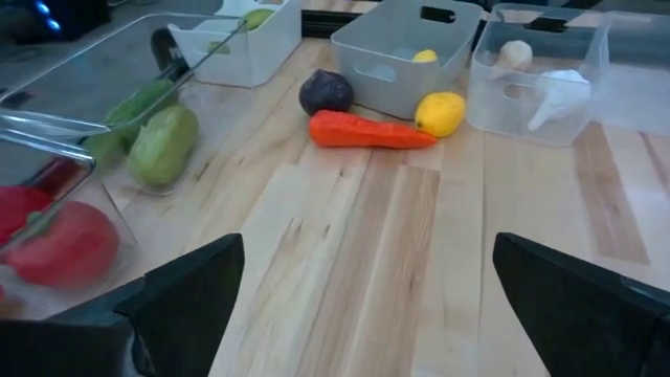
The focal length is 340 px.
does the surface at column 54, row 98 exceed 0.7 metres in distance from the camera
no
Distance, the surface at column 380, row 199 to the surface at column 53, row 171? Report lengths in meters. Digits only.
0.362
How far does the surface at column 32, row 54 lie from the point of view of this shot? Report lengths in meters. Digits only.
2.731
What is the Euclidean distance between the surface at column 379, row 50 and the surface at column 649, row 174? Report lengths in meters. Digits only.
0.367
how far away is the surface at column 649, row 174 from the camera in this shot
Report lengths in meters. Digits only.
0.345
